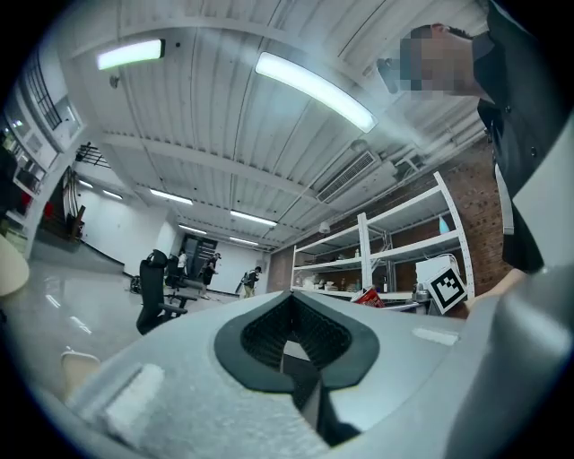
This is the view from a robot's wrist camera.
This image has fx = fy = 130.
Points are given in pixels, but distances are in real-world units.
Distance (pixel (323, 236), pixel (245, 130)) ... 304.0 centimeters.
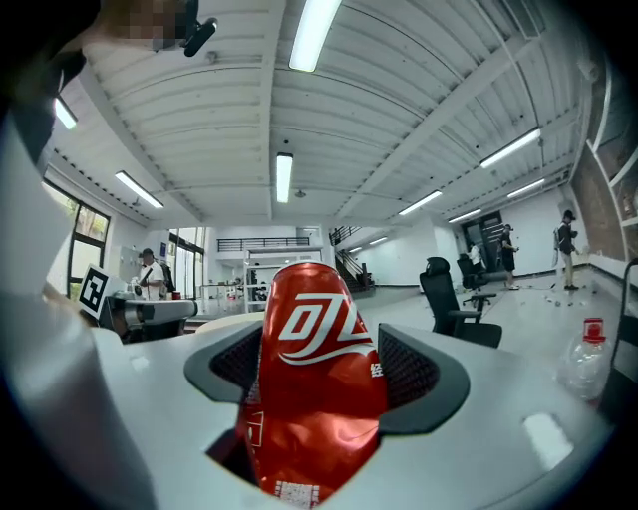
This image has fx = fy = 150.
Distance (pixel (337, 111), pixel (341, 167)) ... 108.3 centimeters.
